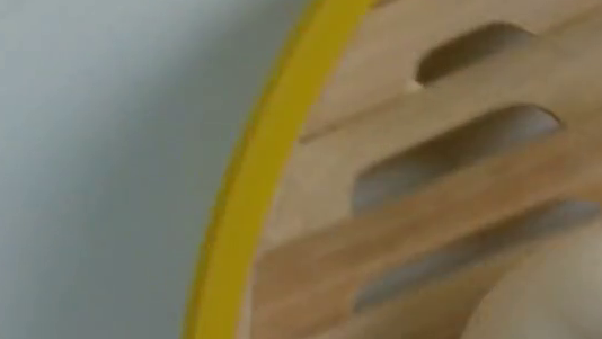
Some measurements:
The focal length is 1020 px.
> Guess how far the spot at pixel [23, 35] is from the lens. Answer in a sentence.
Relative to the camera, the spot at pixel [23, 35] sits at a depth of 187 mm.
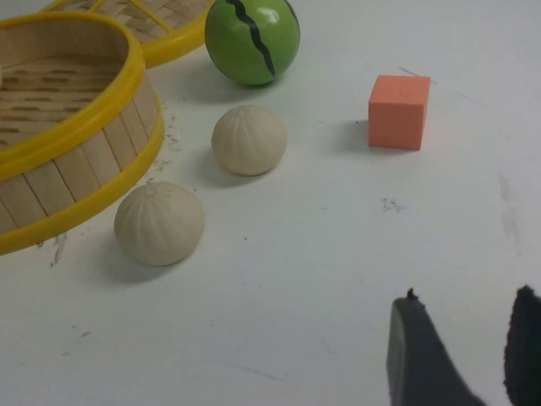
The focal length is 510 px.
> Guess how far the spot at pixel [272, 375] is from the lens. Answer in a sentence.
Relative to the camera, the spot at pixel [272, 375] sits at a depth of 233 mm.
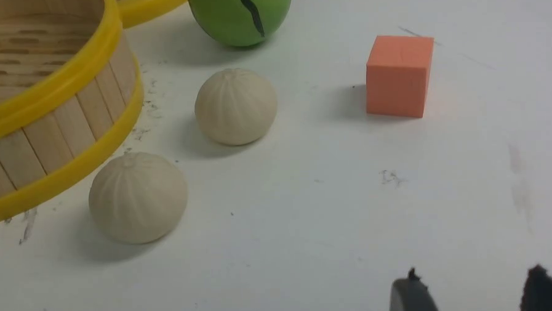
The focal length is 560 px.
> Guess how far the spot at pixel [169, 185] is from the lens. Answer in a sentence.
Relative to the camera, the spot at pixel [169, 185] sits at a depth of 285 mm.
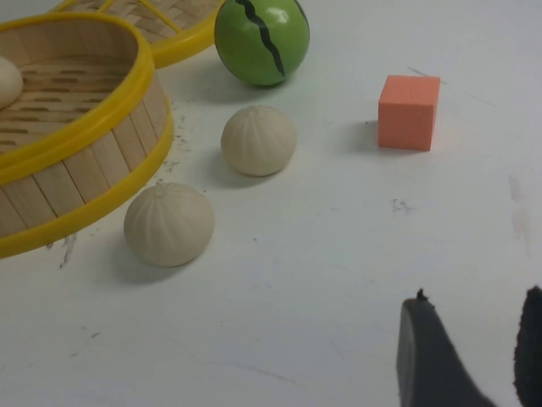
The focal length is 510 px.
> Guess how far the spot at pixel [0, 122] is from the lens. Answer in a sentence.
Relative to the camera, the spot at pixel [0, 122] sits at a depth of 399 mm.
